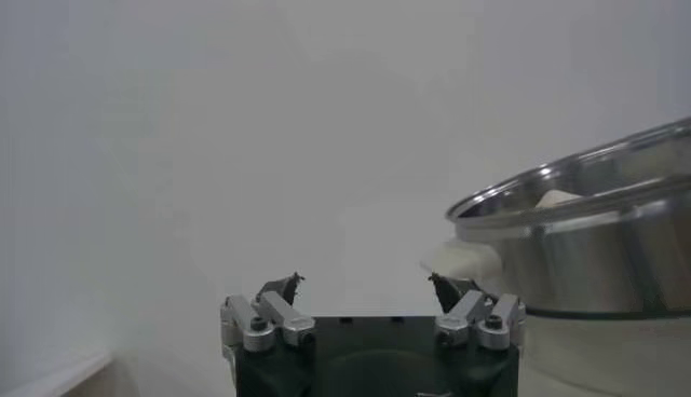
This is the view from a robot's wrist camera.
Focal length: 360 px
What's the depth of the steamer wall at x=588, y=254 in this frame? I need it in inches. 8.7 inches
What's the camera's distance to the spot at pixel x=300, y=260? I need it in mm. 649 millimetres
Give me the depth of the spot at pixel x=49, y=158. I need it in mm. 623 millimetres
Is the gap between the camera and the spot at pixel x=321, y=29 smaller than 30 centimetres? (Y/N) N
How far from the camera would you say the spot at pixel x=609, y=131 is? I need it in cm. 64.1 centimetres
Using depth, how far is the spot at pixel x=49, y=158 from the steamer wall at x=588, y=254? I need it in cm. 79.8 centimetres
